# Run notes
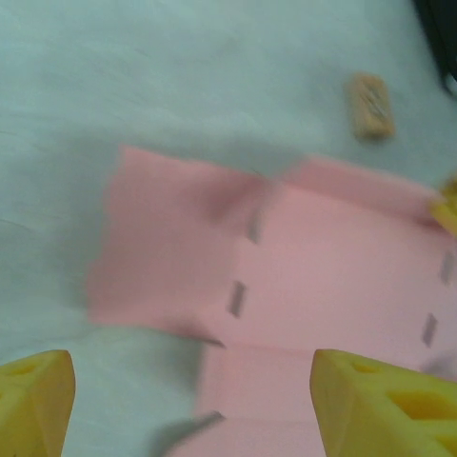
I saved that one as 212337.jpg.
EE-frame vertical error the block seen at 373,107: Up: 2.7 centimeters
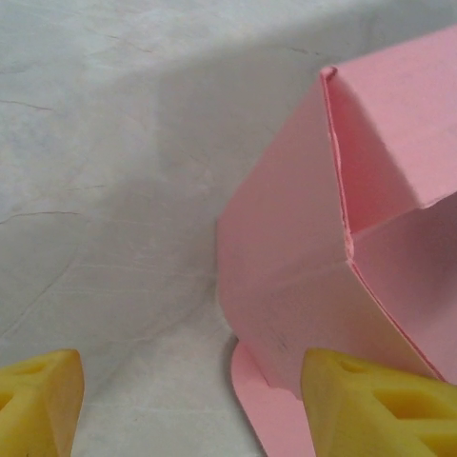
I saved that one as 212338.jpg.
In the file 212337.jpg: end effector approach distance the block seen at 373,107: 26.5 centimeters
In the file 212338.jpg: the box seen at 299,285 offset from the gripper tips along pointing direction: 1.2 centimeters
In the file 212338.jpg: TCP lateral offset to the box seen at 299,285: Right: 2.8 centimeters
